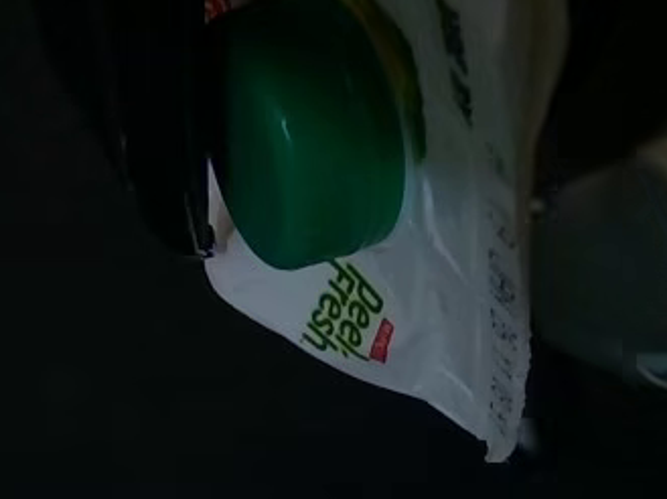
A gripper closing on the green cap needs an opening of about 2.1 cm.
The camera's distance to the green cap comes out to 7.6 cm.
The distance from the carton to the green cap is 1.3 cm.
